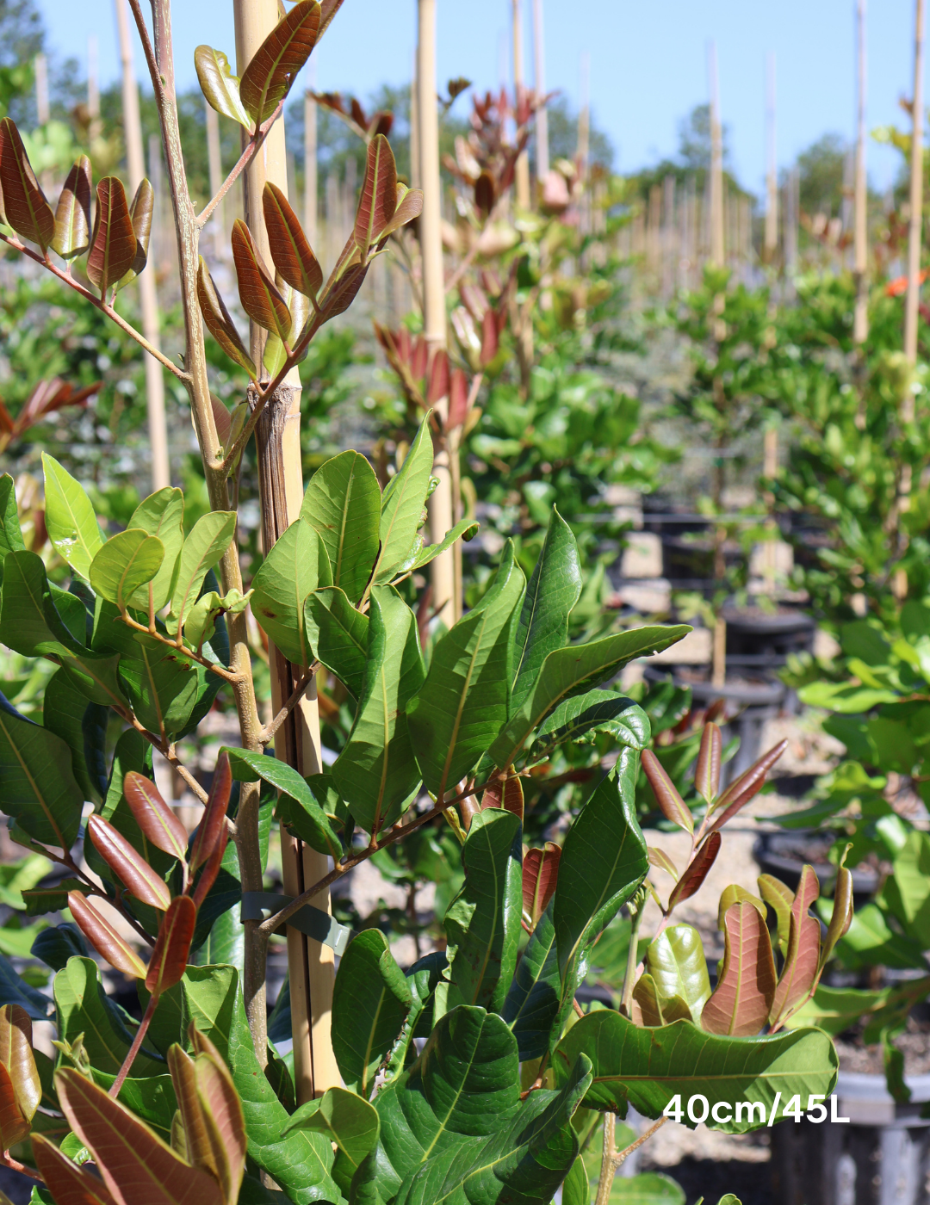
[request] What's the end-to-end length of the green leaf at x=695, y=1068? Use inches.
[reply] around 5 inches
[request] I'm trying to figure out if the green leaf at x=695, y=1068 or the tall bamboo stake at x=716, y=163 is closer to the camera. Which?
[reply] the green leaf
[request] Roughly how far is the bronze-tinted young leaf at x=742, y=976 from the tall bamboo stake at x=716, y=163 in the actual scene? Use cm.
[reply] around 379 centimeters
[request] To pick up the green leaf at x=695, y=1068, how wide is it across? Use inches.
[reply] around 2 inches
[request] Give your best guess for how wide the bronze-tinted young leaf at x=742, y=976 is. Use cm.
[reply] around 3 centimeters
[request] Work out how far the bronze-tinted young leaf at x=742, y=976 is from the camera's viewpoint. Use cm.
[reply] around 73 centimeters
